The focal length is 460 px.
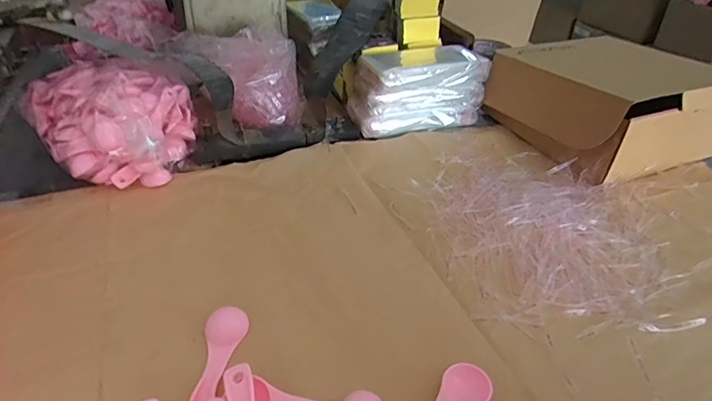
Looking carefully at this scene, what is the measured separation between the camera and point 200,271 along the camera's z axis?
0.45 meters

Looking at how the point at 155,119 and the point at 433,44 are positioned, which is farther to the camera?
the point at 433,44

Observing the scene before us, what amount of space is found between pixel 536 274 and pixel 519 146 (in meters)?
0.30

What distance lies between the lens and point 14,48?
702 millimetres

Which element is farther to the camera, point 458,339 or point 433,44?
point 433,44

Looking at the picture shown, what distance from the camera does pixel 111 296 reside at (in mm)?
423

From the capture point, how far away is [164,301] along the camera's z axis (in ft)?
1.38

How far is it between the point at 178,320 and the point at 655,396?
395 millimetres

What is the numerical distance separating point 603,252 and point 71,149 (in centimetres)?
60.9

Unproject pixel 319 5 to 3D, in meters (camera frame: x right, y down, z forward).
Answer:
(-0.085, -0.449, 1.058)

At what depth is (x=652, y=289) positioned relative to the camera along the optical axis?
45.2 cm

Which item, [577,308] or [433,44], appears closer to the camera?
[577,308]

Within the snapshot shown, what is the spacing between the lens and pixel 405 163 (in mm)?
621

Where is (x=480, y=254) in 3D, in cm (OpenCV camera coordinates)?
(12.9, 5.5, 47.4)

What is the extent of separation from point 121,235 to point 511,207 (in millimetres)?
438

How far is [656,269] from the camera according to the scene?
476 millimetres

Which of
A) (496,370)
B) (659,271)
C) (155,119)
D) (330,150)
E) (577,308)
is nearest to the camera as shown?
(496,370)

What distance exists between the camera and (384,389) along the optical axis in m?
0.36

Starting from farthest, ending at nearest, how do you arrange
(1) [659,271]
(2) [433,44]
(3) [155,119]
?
(2) [433,44]
(3) [155,119]
(1) [659,271]

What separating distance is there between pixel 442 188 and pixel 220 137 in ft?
1.01

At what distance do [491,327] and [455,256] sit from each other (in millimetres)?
88

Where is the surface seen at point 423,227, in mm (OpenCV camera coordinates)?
(75, 30, 509)

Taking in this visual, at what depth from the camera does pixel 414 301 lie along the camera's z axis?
43.6cm
